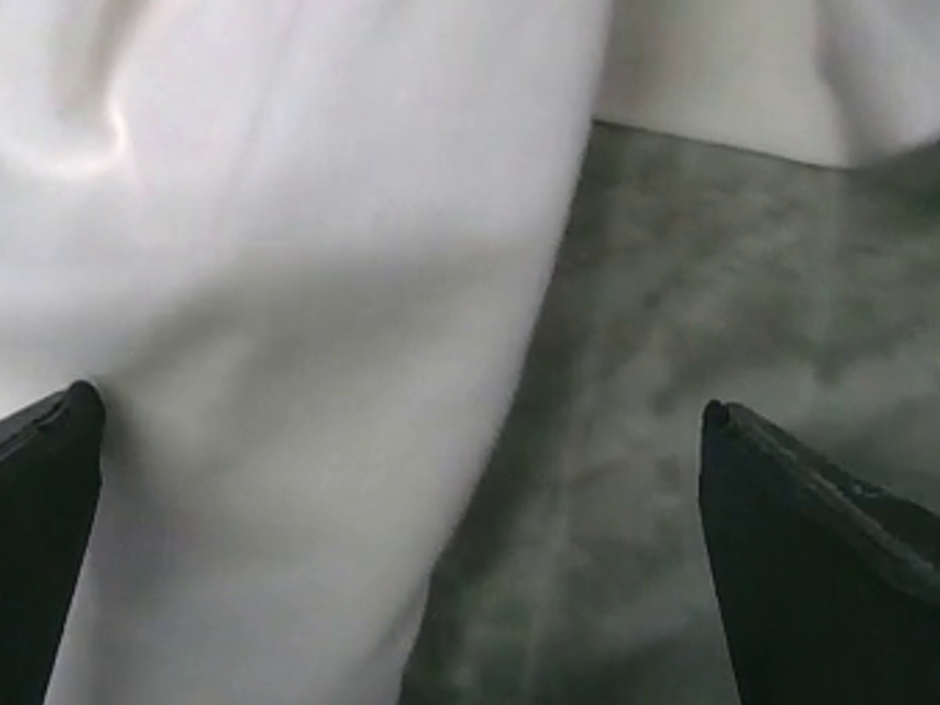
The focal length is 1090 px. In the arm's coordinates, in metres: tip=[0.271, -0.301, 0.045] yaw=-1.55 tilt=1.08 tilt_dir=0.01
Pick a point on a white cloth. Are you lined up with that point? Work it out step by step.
White cloth: pixel (65, 1)
Going straight down, the gripper lands at: (396, 422)
Offset right in the picture ≈ -0.049 m
Offset up in the picture ≈ 0.059 m
Picture right, in the arm's axes = (cos(yaw), sin(yaw)) = (cos(-1.55), sin(-1.55)) = (0.021, -1.000)
Picture up, in the arm's axes = (-sin(yaw), cos(yaw)) = (1.000, 0.021)
Move = offset right × picture right + offset up × picture up = -0.049 × (0.021, -1.000) + 0.059 × (1.000, 0.021) = (0.058, 0.050) m
New position = tip + move = (0.271, -0.301) + (0.058, 0.050) = (0.329, -0.251) m
Length of the move = √(0.058² + 0.050²) = 0.077 m
Lined up (within 0.02 m)? 0.077 ≥ 0.02, so no
